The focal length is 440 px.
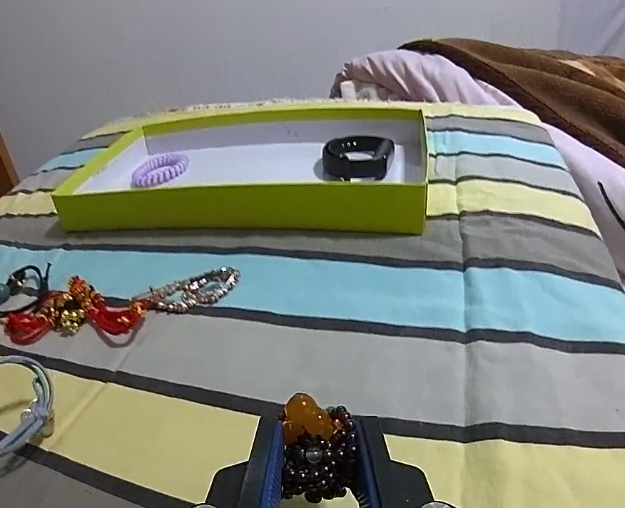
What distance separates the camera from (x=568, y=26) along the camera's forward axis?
1.462 metres

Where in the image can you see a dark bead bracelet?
[318, 469]

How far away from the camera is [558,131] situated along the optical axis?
1.525ft

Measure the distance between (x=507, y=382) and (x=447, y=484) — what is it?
0.177 feet

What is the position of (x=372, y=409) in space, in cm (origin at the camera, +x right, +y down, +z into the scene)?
(2.4, 6.1, 16.5)

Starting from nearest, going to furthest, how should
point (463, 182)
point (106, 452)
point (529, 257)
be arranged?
point (106, 452)
point (529, 257)
point (463, 182)

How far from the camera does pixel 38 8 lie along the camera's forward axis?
0.992 m

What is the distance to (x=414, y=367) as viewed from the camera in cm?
18.0

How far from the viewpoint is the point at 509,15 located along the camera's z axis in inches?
54.94

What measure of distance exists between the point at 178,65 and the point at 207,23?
15.8cm

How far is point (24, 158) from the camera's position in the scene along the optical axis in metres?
1.229

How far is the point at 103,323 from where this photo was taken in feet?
0.713

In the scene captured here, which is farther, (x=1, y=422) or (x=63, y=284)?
(x=63, y=284)

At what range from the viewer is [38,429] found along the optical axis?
0.156m

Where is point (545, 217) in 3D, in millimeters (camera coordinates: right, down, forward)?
(151, -28, 259)

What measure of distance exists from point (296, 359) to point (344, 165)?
0.549 ft

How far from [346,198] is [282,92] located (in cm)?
124.3

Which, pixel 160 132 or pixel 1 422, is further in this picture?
pixel 160 132
